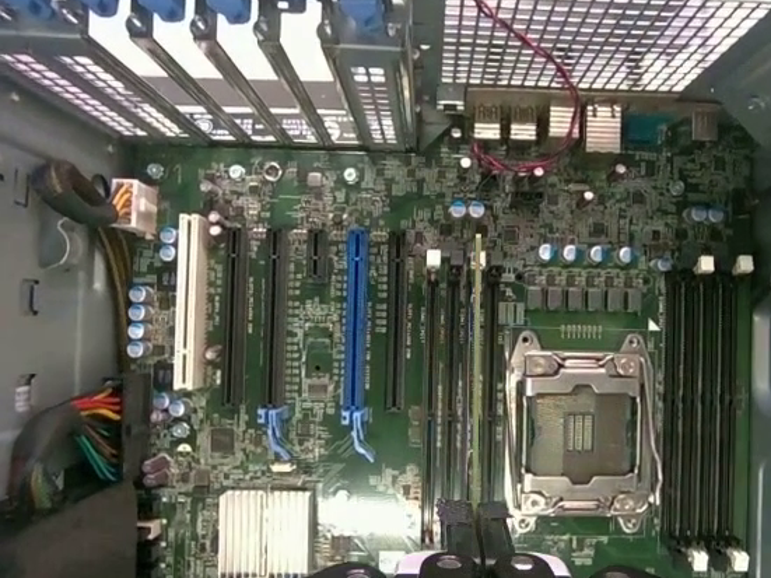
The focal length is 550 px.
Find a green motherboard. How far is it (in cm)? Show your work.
Position in the image: (577, 261)
Edges: (156, 381), (749, 364)
Apparent size = sqrt((749 - 156)**2 + (381 - 364)**2) = 593 px
Real size ~ 30.6 cm
Depth = focal length * real size / apparent size = 550 * 30.6 / 593 = 28.4 cm
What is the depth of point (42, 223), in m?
0.226
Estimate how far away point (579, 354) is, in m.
0.283
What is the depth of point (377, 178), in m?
0.286
